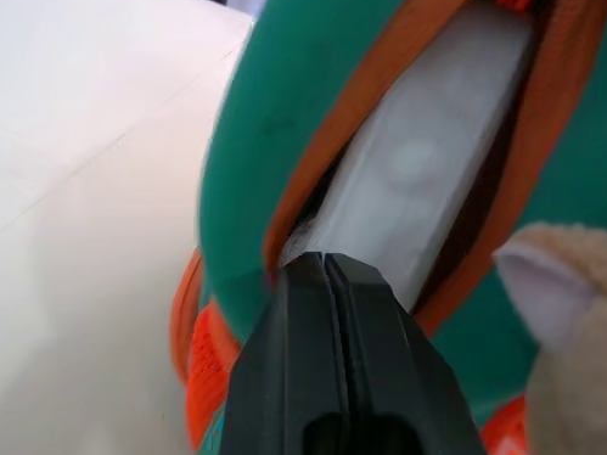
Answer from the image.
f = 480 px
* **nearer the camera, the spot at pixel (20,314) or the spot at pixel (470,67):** spot at pixel (470,67)
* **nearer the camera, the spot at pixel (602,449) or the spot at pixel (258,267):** spot at pixel (602,449)
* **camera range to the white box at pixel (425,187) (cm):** 9.9
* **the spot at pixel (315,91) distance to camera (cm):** 8.9
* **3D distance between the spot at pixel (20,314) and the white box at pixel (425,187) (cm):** 19.2
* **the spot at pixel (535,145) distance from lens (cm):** 9.8
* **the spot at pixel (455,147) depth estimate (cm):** 9.7
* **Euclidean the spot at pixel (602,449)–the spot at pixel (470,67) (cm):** 7.2
